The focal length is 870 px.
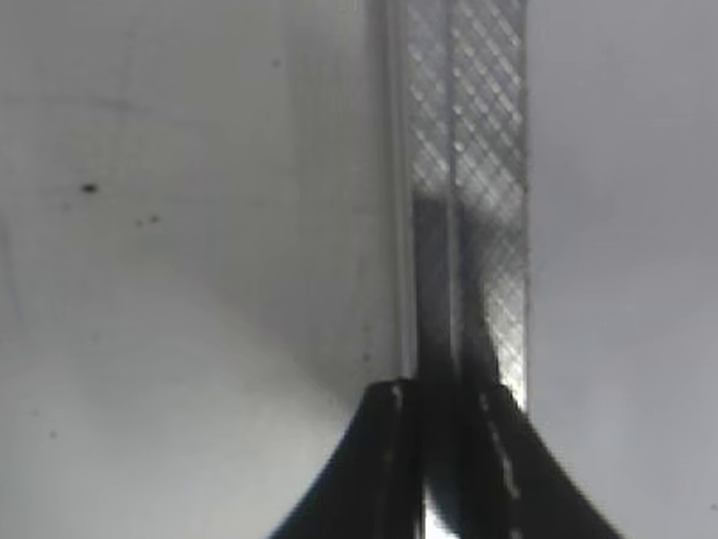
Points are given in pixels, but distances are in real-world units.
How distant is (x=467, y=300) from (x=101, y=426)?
0.055m

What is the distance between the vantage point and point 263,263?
0.124 m

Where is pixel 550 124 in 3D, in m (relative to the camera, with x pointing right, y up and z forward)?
(0.027, 0.020, 0.121)

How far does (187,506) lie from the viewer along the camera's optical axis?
13.4cm

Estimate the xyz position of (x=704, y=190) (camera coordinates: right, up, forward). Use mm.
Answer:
(51, 12, 126)

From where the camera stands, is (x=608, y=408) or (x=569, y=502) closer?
(x=569, y=502)

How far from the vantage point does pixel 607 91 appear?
12.1 centimetres

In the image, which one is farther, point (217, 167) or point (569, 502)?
point (217, 167)

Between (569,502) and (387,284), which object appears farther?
(387,284)

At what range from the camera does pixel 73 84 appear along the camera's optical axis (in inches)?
4.53

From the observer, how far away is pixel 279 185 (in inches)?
4.76

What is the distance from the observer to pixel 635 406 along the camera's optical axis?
13.5cm

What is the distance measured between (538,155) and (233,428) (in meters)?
0.059

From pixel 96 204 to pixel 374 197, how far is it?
0.038 m

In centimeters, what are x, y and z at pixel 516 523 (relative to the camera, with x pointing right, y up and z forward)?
(1.5, -2.4, 8.3)

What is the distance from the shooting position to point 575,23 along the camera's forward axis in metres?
0.117

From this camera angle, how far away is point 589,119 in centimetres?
12.1

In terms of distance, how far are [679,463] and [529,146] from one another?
0.058 m

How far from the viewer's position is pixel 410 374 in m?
0.128

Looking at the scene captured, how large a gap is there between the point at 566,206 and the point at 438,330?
2.6 centimetres
